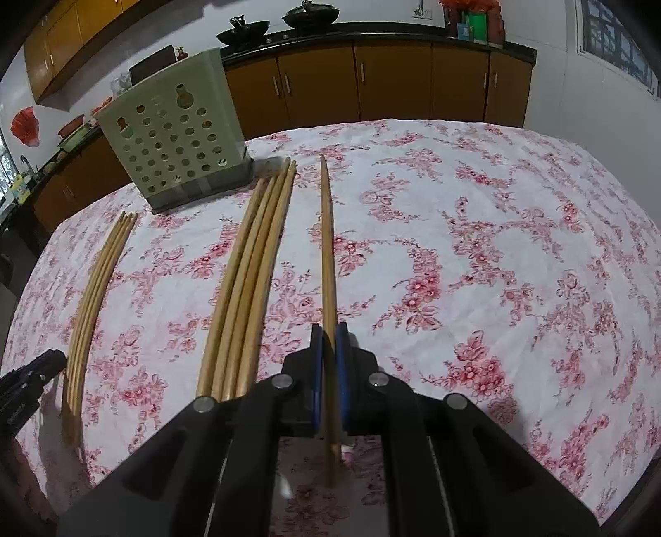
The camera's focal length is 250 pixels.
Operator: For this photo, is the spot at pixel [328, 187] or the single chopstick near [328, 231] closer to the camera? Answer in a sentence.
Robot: Comparing the spot at pixel [328, 187] and the single chopstick near [328, 231], the smaller distance from the camera belongs to the single chopstick near [328, 231].
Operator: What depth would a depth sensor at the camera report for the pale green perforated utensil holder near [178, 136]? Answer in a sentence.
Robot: The distance between the lens and the pale green perforated utensil holder near [178, 136] is 182 millimetres.
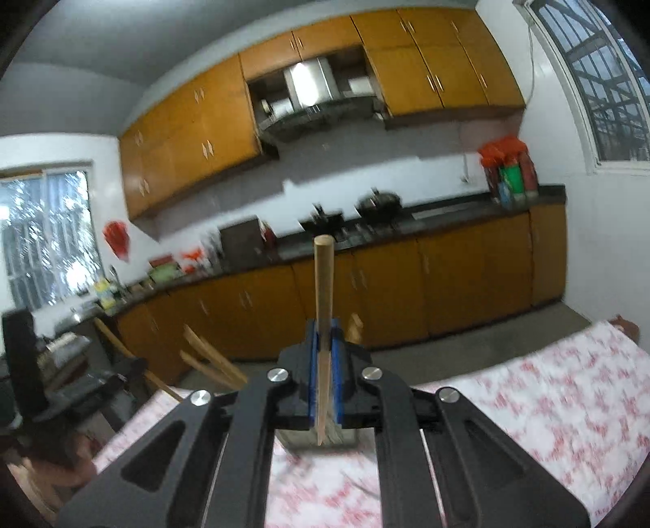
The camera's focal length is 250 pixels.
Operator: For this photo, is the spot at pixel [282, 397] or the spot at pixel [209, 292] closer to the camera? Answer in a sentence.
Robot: Comparing the spot at pixel [282, 397] and the spot at pixel [209, 292], the smaller distance from the camera belongs to the spot at pixel [282, 397].
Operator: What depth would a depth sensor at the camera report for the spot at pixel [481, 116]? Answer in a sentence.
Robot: The distance between the lens and the spot at pixel [481, 116] is 1452 millimetres.
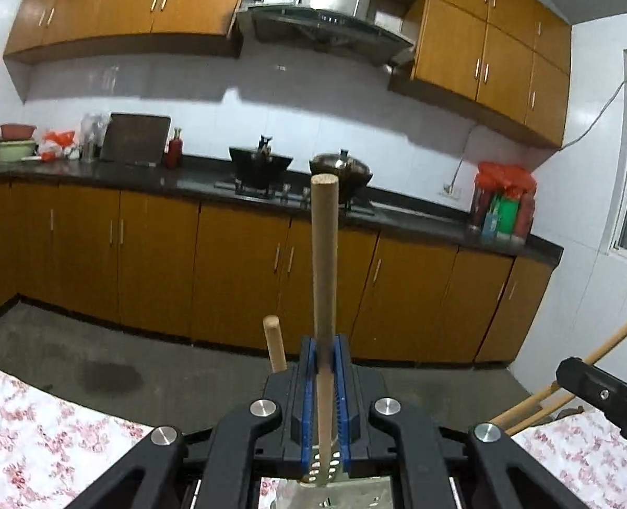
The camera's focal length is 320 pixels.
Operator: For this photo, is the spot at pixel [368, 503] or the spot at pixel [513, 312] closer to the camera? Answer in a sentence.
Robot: Comparing the spot at pixel [368, 503] and the spot at pixel [513, 312], the smaller distance from the camera belongs to the spot at pixel [368, 503].
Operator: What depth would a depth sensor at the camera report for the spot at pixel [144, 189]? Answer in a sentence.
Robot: The distance between the lens and the spot at pixel [144, 189] is 1209 millimetres.
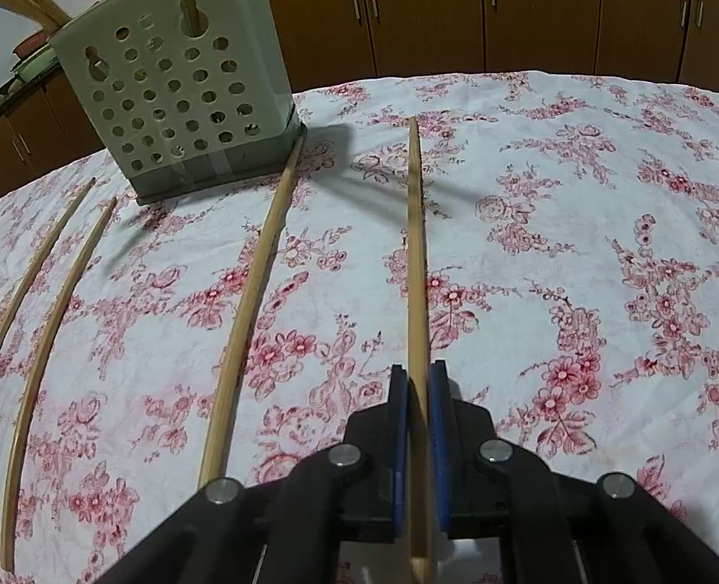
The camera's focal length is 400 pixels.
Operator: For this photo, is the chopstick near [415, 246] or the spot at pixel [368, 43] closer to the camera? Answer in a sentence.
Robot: Comparing the chopstick near [415, 246] and the spot at pixel [368, 43], the smaller distance from the camera belongs to the chopstick near [415, 246].
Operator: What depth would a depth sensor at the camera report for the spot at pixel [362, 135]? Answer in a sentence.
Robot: The distance between the lens and the spot at pixel [362, 135] is 249 millimetres.
